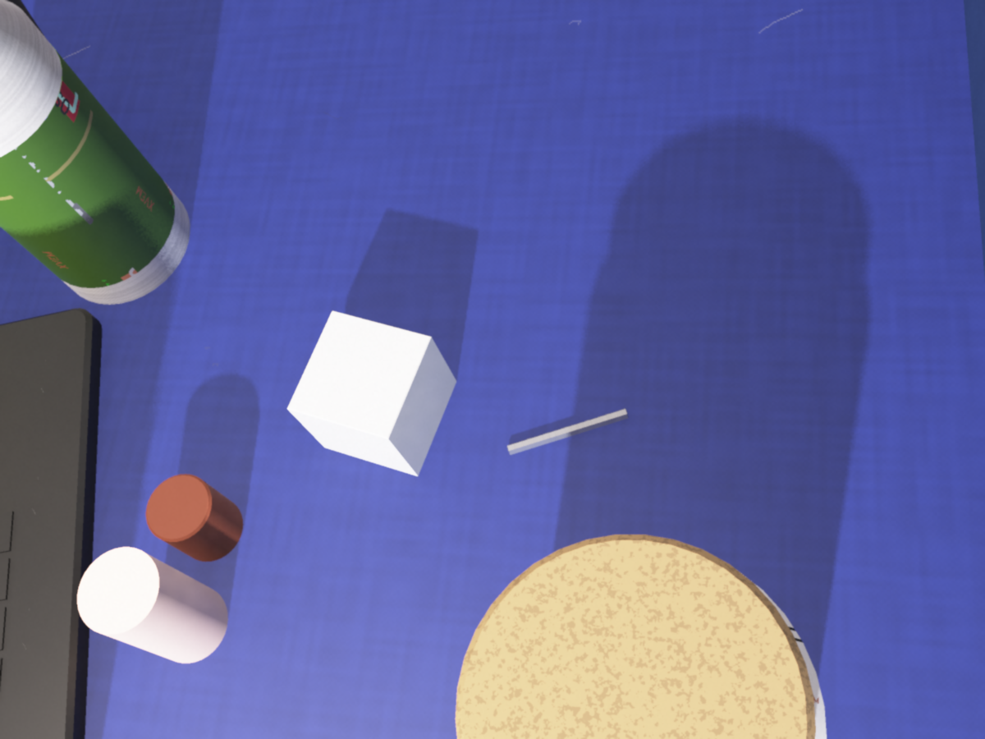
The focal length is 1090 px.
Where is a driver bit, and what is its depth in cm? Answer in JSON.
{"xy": [567, 431], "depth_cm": 40.5}
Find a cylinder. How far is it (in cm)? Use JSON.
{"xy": [194, 518], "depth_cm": 39.2}
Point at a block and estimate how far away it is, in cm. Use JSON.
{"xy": [373, 392], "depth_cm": 38.6}
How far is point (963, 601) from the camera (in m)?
0.357
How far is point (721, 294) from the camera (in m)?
0.420
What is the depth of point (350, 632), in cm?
39.4
